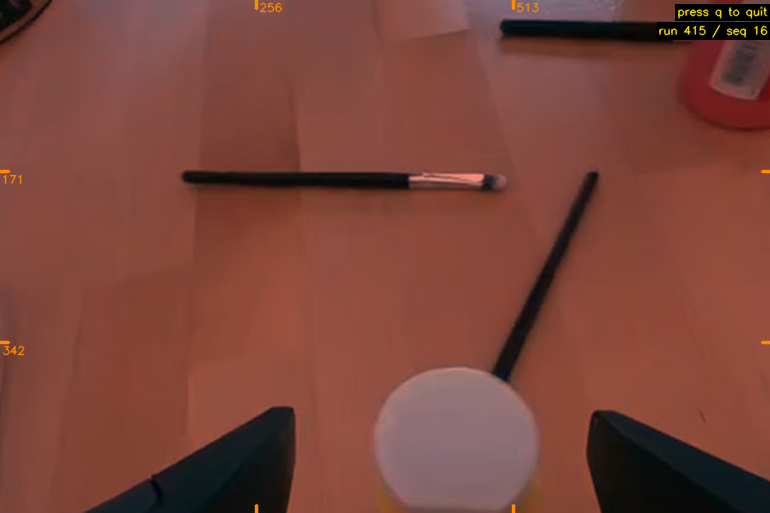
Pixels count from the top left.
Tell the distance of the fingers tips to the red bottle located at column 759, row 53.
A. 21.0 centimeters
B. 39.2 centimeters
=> A
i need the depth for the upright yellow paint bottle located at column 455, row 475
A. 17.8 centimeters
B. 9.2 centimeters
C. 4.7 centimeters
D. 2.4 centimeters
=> B
